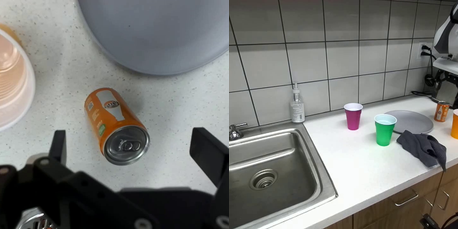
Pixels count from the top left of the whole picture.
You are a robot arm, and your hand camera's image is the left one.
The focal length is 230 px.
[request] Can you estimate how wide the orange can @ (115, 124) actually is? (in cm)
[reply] 5.0 centimeters
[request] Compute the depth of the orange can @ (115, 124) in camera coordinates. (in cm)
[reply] 24.8 centimeters
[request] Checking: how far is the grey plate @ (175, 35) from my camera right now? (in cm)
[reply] 31.1 centimeters
